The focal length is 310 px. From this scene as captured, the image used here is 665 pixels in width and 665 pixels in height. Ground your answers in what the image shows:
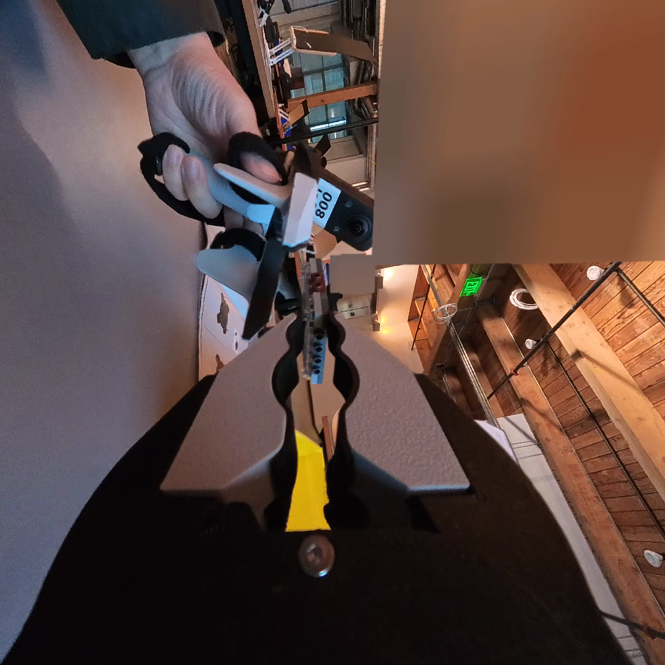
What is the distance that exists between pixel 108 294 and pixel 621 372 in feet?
12.92

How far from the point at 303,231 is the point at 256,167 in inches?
2.60

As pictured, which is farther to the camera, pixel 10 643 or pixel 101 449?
pixel 101 449

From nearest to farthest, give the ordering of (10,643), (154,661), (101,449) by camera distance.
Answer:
(154,661) → (10,643) → (101,449)

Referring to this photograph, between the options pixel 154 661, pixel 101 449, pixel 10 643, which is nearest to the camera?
pixel 154 661

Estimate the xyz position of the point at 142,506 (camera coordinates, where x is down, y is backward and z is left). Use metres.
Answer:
(0.035, -0.058, 0.038)

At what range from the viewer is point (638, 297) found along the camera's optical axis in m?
2.75

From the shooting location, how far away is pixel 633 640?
122.42 inches

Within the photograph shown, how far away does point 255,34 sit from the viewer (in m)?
1.24

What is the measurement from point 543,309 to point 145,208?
394.6 cm

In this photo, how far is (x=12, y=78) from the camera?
16.8cm

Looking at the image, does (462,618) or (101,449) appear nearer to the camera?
(462,618)

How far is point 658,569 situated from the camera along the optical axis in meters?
2.96

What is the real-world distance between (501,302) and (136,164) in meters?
5.29

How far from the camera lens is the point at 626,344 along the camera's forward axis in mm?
2926

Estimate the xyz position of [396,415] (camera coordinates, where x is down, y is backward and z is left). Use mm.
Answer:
(22, -81, -16)

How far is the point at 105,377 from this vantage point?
19.2 cm

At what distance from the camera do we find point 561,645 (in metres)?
0.04

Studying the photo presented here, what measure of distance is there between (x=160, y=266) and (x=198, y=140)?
0.12 metres

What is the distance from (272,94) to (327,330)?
6.153 ft

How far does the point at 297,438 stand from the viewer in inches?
13.81

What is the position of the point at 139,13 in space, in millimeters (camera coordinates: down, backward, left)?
(-187, -181, 114)
